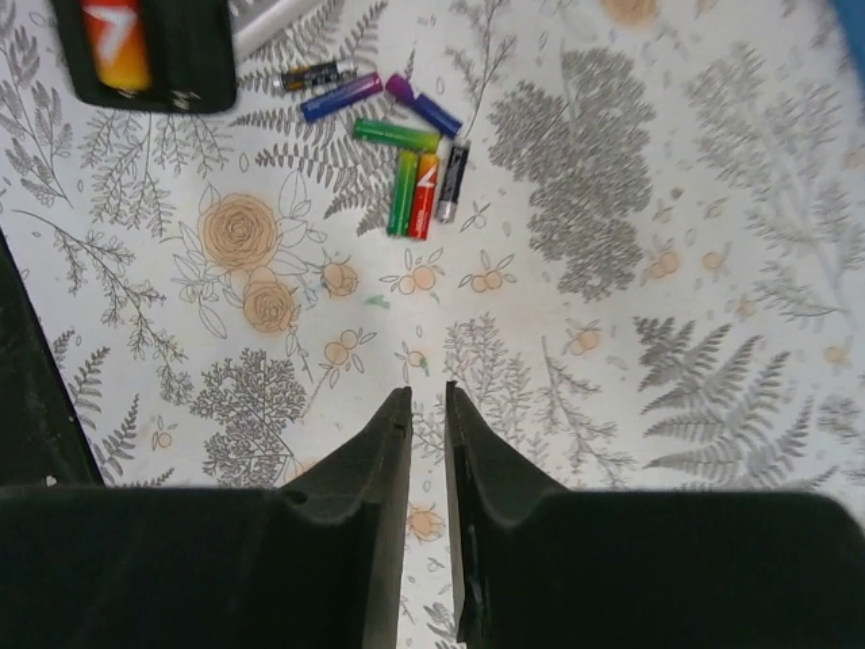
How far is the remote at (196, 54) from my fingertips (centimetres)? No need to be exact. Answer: 10 centimetres
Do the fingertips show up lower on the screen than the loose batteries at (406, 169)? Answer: yes
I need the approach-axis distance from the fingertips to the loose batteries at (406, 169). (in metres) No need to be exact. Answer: 0.15 metres
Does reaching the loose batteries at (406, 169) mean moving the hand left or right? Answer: left
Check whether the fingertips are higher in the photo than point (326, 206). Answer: no
